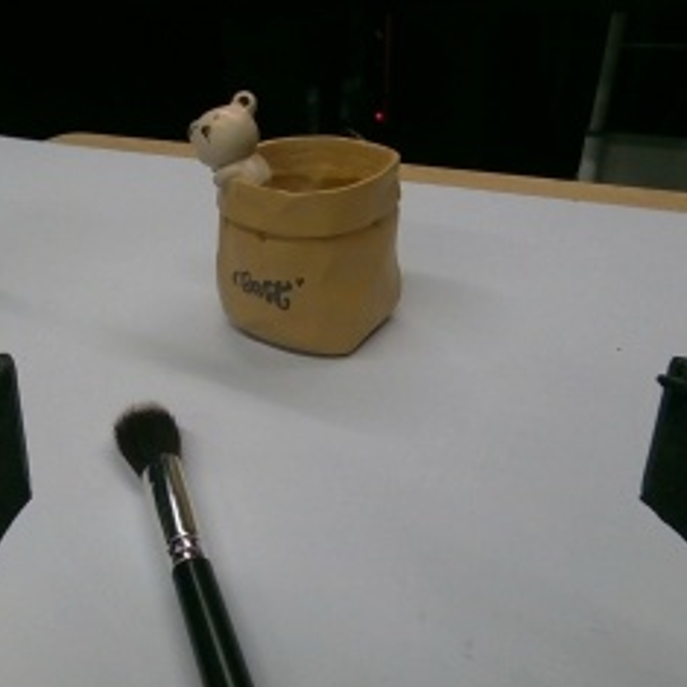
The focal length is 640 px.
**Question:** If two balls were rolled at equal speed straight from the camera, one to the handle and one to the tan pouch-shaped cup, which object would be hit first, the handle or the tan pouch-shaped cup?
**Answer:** The handle

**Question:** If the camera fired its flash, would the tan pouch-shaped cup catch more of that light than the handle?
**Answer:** No

